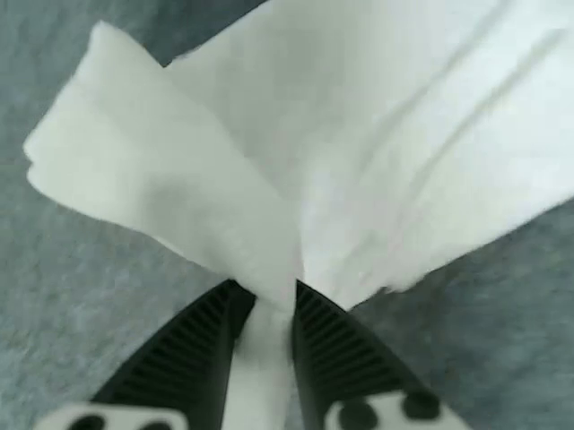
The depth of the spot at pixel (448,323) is 8.3 in.
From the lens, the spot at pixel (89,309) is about 8.7 in away.
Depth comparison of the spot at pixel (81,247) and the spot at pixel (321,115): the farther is the spot at pixel (81,247).
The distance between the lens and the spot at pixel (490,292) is 8.1 in.
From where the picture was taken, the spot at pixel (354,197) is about 7.0 in away.
